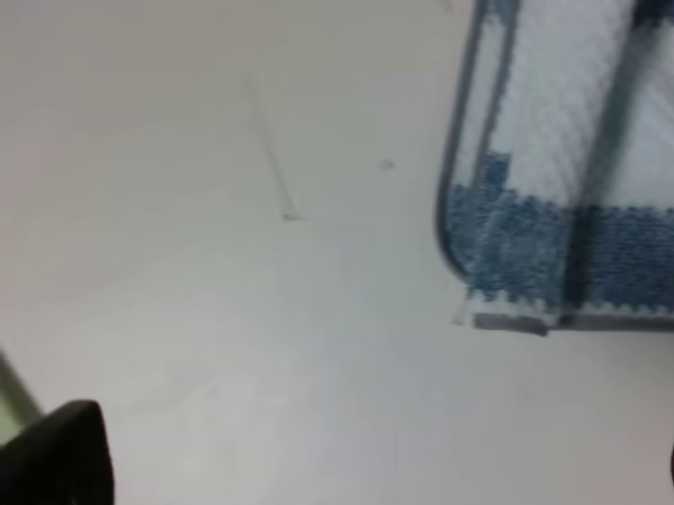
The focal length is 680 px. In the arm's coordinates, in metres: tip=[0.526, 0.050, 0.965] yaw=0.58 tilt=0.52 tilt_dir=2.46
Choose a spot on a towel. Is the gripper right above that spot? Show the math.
Towel: pixel (578, 98)
Where the gripper would land: (447, 372)
Gap right in the image ≈ 0.057 m
Gap up in the image ≈ 0.111 m
Image right, in the arm's axes = (cos(yaw), sin(yaw)) = (cos(0.58), sin(0.58)) = (0.836, 0.548)
Image up, in the arm's axes = (-sin(yaw), cos(yaw)) = (-0.548, 0.836)
Move = gap right × image right + gap up × image up = 0.057 × (0.836, 0.548) + 0.111 × (-0.548, 0.836) = (-0.013, 0.124) m
New position = tip + move = (0.526, 0.050) + (-0.013, 0.124) = (0.513, 0.174) m
Length of the move = √((-0.013)² + 0.124²) = 0.125 m
Lined up (within 0.02 m)? 0.125 ≥ 0.02, so no
